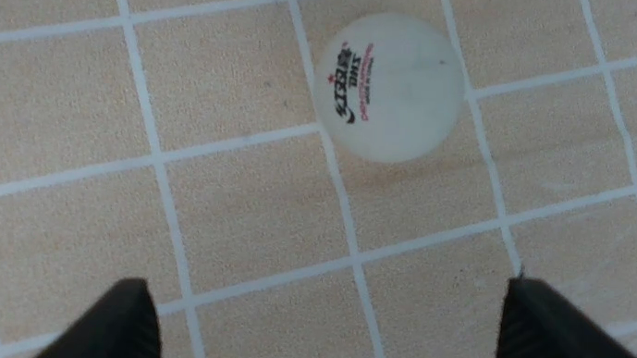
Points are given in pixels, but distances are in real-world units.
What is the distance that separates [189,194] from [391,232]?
0.188 ft

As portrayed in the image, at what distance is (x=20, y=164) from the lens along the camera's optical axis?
0.210m

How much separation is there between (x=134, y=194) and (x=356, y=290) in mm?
65

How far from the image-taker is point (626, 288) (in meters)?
0.252

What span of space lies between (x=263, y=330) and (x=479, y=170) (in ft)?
0.257

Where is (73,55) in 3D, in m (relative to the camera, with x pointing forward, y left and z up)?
(0.217, 0.064, 0.032)

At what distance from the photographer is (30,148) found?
21.1 centimetres

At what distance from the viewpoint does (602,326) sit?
0.816 ft

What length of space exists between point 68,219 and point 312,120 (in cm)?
7.0

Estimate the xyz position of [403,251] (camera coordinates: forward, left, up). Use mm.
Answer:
(235, -24, -20)

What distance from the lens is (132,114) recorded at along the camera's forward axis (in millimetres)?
219

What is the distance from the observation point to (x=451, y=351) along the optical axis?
9.24 inches

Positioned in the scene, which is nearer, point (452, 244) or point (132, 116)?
point (132, 116)

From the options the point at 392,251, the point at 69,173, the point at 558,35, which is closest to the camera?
the point at 69,173

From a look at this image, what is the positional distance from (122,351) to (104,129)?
5.05 inches

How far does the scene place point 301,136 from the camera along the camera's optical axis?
23.1 cm

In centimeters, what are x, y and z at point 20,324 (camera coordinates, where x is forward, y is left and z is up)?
(20.5, 7.2, -3.5)

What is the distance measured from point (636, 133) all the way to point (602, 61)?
0.025 metres

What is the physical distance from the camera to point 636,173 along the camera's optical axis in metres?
0.259

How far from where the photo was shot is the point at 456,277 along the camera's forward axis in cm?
23.8

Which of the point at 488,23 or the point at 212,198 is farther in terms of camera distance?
the point at 488,23

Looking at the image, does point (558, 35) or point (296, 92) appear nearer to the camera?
point (296, 92)

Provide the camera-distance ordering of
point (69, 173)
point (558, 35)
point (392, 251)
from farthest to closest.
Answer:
point (558, 35) → point (392, 251) → point (69, 173)
